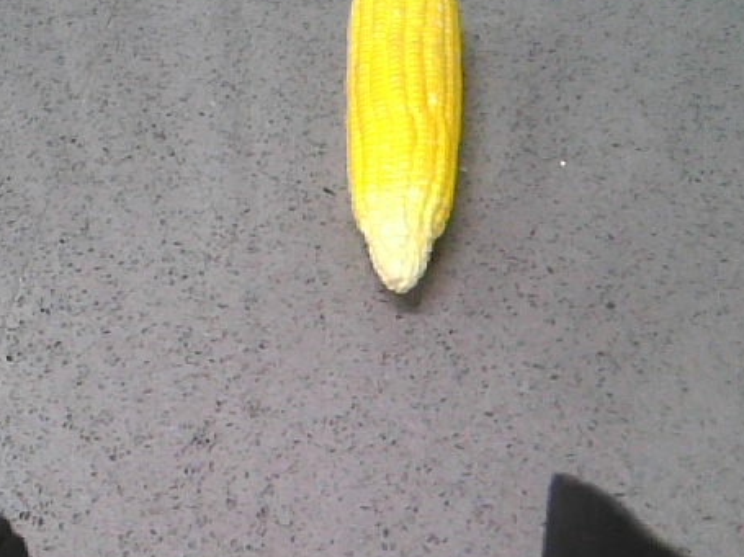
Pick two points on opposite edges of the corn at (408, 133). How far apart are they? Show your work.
True size ≈ 4.5 cm
Edge pixels: (347, 133), (458, 133)
Size in the image = 458 - 347 = 111 px
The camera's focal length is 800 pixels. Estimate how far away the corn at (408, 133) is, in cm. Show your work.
Distance = focal length · true size / size in the image = 800 · 4.5 / 111 = 32.4 cm
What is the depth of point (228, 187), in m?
0.362
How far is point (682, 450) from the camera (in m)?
0.284
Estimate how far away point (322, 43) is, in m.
0.421
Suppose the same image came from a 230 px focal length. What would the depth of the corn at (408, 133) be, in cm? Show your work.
Distance = focal length · true size / size in the image = 230 · 4.5 / 111 = 9.3 cm
